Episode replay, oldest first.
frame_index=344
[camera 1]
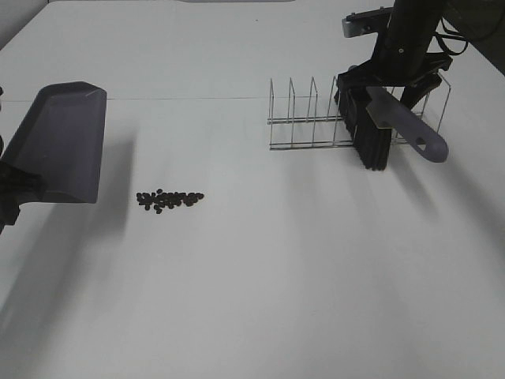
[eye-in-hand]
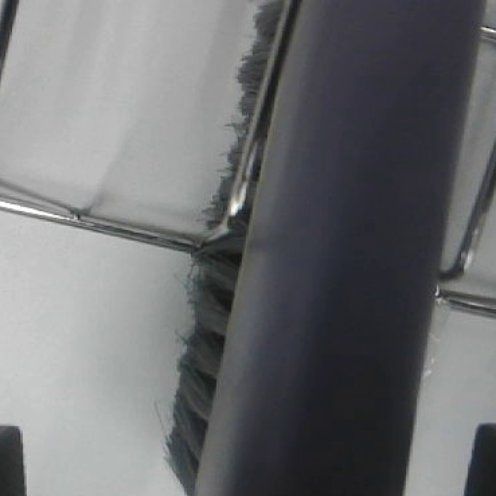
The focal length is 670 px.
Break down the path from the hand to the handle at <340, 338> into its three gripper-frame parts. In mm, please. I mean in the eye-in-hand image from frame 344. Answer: right: 12 mm, then up: 35 mm, then back: 18 mm
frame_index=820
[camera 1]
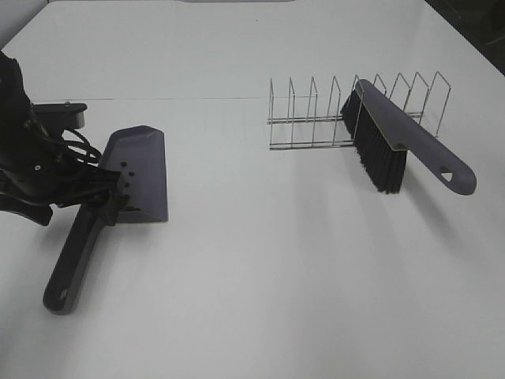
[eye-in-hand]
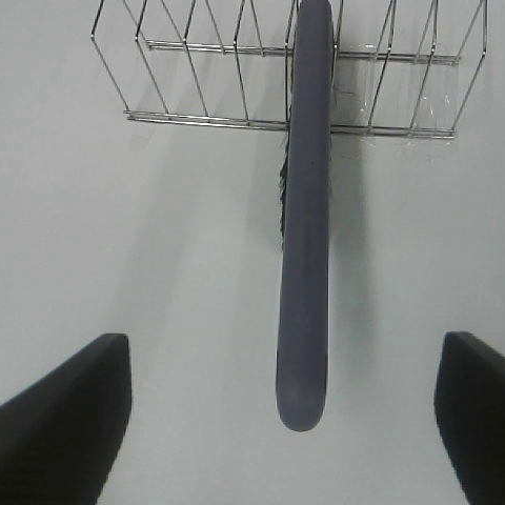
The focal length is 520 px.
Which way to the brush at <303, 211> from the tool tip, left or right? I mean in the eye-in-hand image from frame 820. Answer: right
